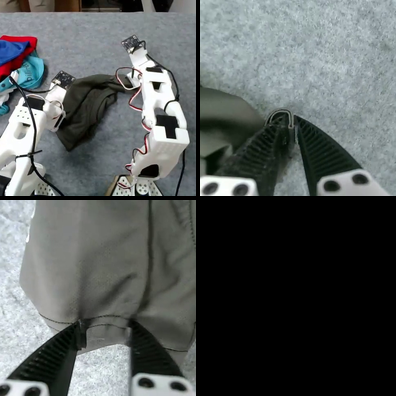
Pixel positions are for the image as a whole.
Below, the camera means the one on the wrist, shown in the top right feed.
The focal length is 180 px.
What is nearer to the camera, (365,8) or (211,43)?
(211,43)

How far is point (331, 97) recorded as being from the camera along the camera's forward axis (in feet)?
0.48

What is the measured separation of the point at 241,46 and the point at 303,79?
0.05 metres

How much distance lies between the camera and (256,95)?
13.5 cm

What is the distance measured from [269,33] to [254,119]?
0.202 ft

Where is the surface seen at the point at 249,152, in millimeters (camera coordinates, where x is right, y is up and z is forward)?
(-24, -27, 95)

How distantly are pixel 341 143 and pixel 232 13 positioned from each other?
4.98 inches

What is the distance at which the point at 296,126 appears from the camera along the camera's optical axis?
0.396 ft

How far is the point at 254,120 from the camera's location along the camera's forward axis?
12.6 centimetres

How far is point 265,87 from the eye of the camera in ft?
0.45

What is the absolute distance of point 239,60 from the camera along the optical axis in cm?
13.1

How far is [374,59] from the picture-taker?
0.15 metres

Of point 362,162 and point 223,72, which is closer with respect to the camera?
point 223,72

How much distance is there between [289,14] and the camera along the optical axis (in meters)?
0.14

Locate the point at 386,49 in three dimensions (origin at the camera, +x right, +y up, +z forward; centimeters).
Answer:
(7.5, 4.1, 15.4)

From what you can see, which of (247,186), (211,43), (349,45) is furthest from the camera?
(349,45)

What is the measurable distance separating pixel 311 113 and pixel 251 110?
0.05 m
